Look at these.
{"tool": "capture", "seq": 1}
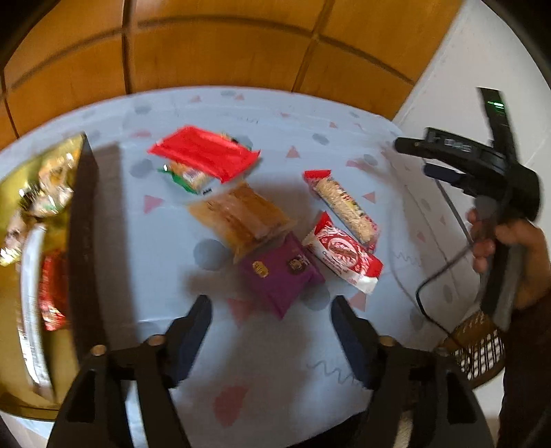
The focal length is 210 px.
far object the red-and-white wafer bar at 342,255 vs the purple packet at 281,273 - The red-and-white wafer bar.
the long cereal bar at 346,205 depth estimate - 9 inches.
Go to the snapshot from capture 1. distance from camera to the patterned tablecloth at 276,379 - 6 inches.
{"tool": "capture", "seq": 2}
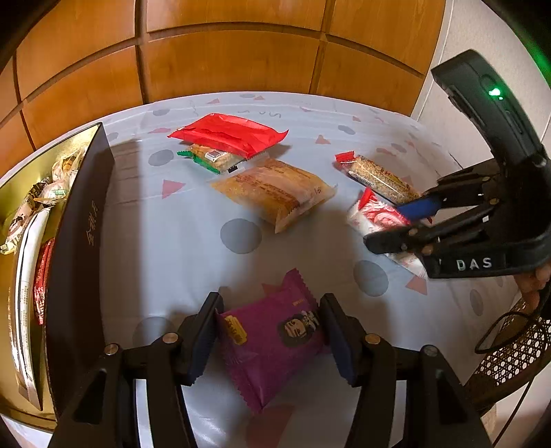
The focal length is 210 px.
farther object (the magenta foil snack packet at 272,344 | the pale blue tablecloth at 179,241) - The pale blue tablecloth.
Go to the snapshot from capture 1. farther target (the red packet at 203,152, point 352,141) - Point 352,141.
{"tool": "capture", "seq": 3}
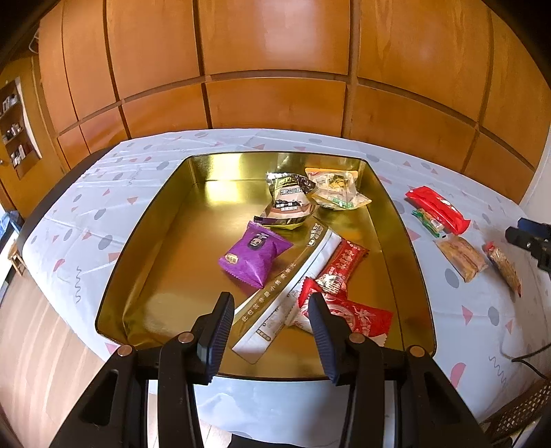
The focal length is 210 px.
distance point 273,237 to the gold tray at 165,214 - 6 inches.
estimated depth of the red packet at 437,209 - 10 inches.
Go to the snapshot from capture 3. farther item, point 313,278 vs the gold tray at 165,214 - The gold tray at 165,214.
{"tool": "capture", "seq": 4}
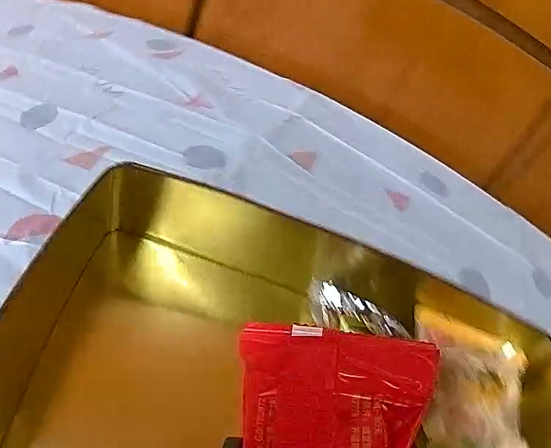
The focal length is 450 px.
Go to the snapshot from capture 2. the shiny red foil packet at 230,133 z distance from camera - 7 inches.
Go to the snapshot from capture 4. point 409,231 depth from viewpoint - 13 inches.
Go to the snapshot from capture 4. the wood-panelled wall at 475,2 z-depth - 14 inches.
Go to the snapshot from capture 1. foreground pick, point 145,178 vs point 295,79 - Point 145,178.
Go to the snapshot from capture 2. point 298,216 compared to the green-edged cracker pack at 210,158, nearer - Point 298,216.
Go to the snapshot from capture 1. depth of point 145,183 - 8 inches.
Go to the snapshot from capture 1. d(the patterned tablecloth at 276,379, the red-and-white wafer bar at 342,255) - 5 inches.
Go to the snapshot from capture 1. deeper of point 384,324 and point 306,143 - Point 306,143.
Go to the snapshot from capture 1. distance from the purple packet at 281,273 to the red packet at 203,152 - 6 inches.
